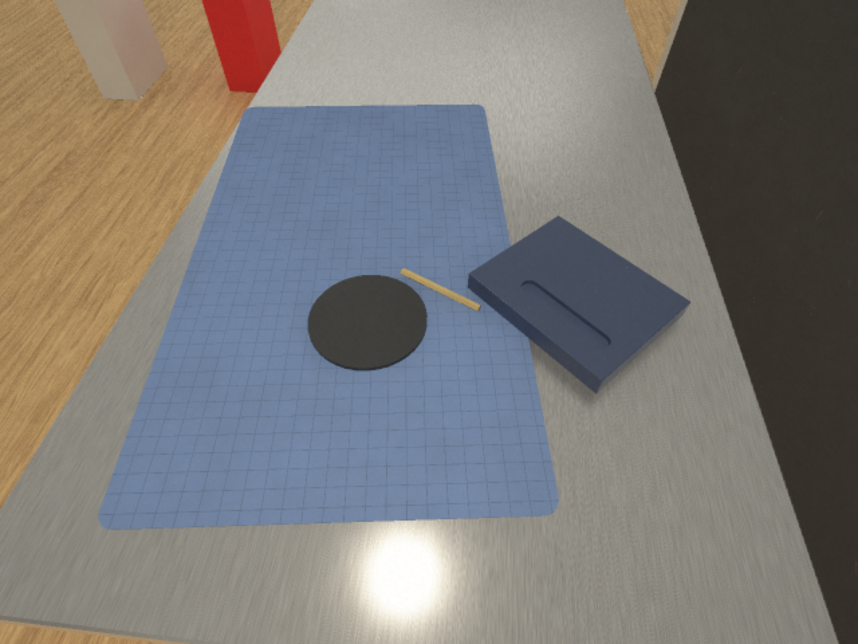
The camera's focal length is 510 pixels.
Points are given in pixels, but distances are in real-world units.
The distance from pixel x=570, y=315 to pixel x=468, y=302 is 3.3 in.
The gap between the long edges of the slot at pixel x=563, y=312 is 0.6 in.
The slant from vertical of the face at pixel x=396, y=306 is 90 degrees.
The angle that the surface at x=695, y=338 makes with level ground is 0 degrees.
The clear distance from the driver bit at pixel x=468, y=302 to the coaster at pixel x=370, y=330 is 0.3 in.
